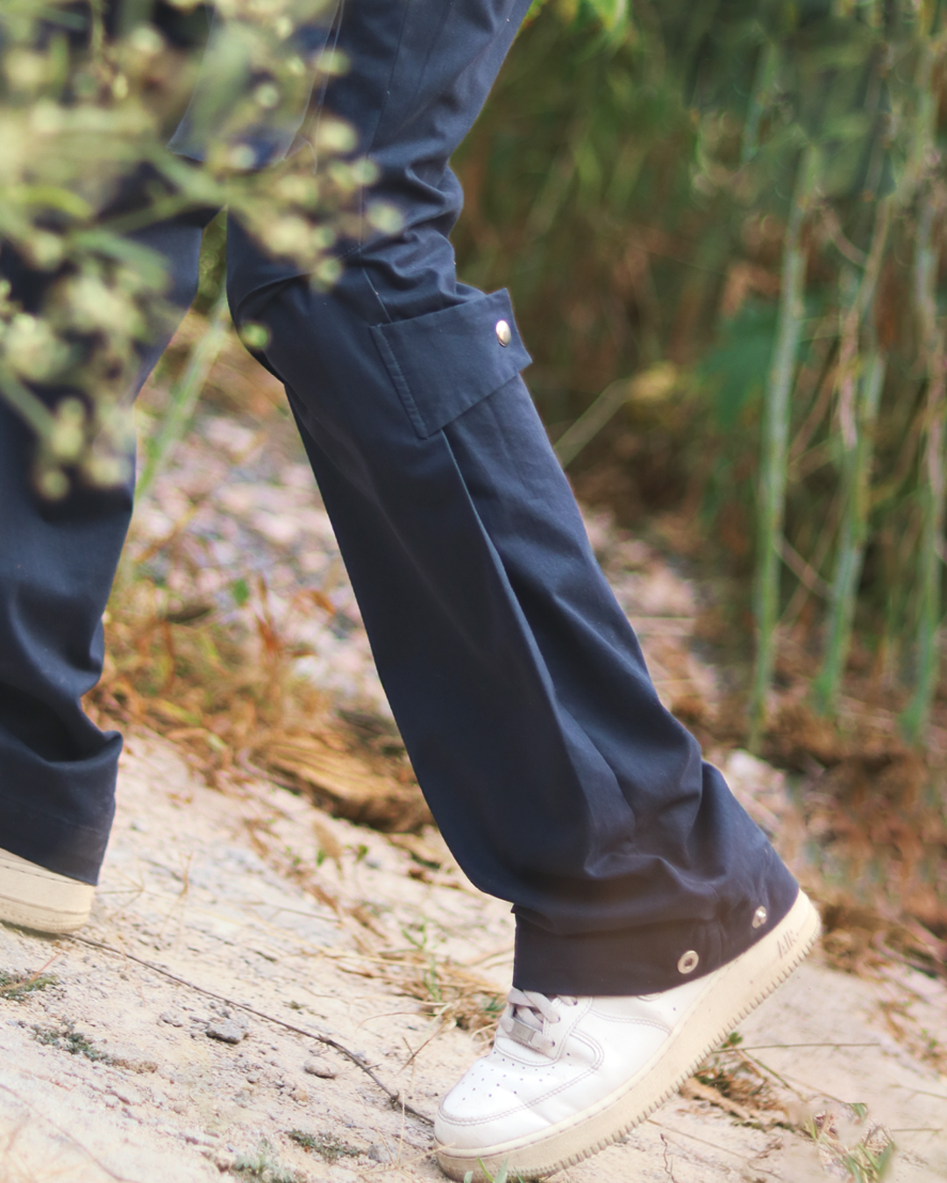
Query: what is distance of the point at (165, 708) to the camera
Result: around 1.743 metres
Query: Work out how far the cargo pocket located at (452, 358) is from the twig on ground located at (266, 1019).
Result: around 0.486 metres
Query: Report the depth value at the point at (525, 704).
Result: around 1.119 metres
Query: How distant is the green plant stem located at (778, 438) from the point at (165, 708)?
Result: around 0.805 metres
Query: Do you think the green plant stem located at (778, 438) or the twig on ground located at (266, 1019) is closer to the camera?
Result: the twig on ground
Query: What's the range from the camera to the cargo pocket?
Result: around 1.092 metres
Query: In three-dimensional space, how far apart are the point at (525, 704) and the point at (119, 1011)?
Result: around 0.346 metres
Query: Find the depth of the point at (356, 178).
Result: around 1.057 metres
